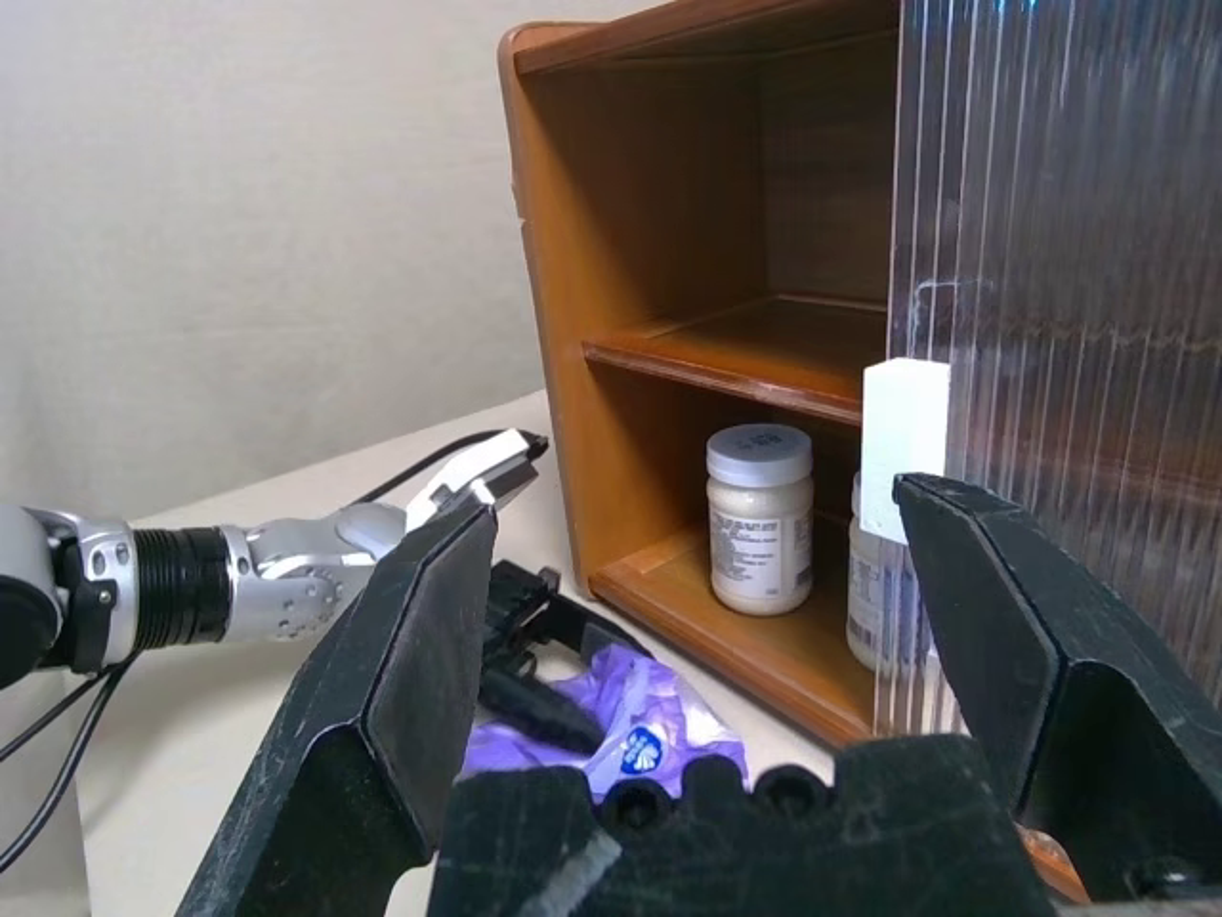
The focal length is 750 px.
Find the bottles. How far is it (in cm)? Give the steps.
Pixel: (758, 516)
Endpoints: (759, 423), (759, 614)
Size in pixels = 614 - 423 = 191 px
Physical size: about 9.9 cm
Distance = focal length * physical size / size in pixels = 750 * 9.9 / 191 = 38.9 cm
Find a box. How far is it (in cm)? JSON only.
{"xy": [631, 715], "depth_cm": 30.0}
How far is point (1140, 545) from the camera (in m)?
0.218
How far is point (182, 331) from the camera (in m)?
0.765
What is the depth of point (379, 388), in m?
0.925
